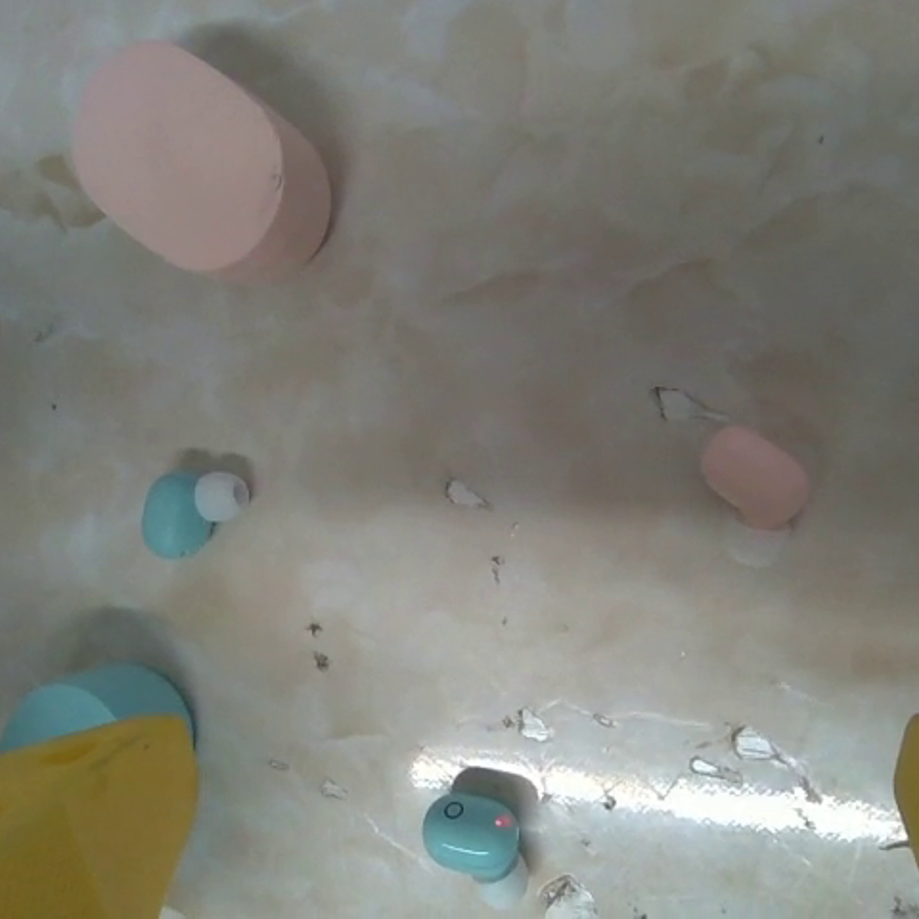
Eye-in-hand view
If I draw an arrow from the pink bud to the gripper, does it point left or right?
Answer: Left
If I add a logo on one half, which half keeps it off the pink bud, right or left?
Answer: Left
